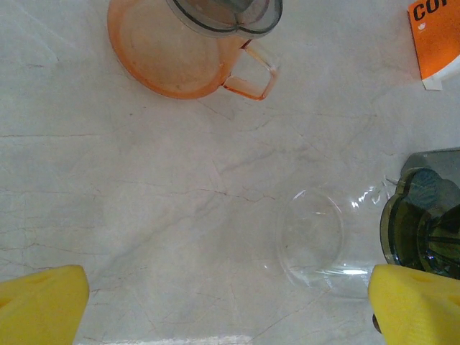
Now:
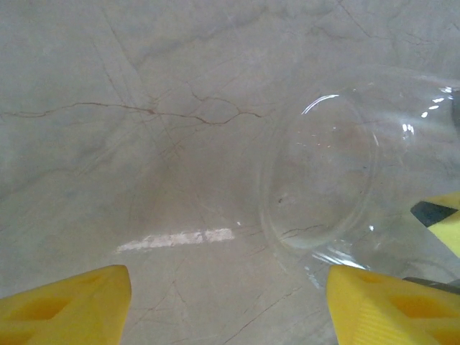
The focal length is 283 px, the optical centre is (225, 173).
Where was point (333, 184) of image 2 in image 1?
[318, 240]
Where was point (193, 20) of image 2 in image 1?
[243, 156]
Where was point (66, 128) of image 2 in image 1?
[192, 199]
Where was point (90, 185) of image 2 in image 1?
[198, 225]
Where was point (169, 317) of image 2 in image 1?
[227, 306]
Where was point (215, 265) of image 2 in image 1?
[252, 279]
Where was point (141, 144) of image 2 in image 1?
[220, 208]
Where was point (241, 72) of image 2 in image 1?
[264, 177]
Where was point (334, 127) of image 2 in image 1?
[315, 206]
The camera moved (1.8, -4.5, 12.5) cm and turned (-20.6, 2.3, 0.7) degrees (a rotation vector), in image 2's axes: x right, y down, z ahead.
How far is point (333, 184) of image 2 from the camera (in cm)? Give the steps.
Match in image 1: (318, 240)
Lens distortion: small
Corrected for the turn = (318, 240) rotated by (20.6, -2.3, -0.7) degrees = (304, 136)
Shift in y = 136 - 184 = -48 px
Pixels from centre = 136 - 173 = -37 px
Depth = (focal length × move down - pixels from centre × move ahead) / shift = (283 × (-4.5) - (-37) × 12.5) / (-48) = (-1273.5 - (-462.5)) / (-48) = -811 / (-48) = 16.9 cm
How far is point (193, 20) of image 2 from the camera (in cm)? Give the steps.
Match in image 1: (243, 156)
Lens distortion: small
Corrected for the turn = (243, 156) rotated by (20.6, -2.3, -0.7) degrees = (232, 47)
Shift in x = 232 - 193 = 39 px
Pixels from centre = 232 - 225 = 7 px
Depth = (focal length × move right - pixels from centre × move ahead) / shift = (283 × 1.8 - 7 × 12.5) / 39 = (509.4 - 87.5) / 39 = 421.9 / 39 = 10.8 cm
